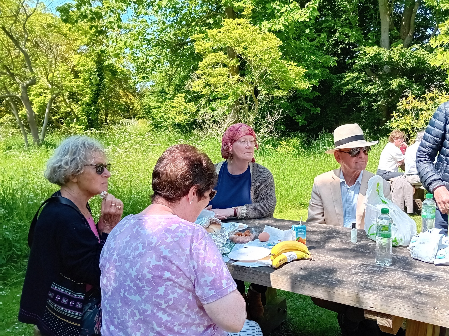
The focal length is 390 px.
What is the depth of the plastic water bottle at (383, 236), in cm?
215.0
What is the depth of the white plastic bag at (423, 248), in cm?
218.4
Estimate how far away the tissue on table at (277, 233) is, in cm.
268.2
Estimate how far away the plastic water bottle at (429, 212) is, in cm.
263.9
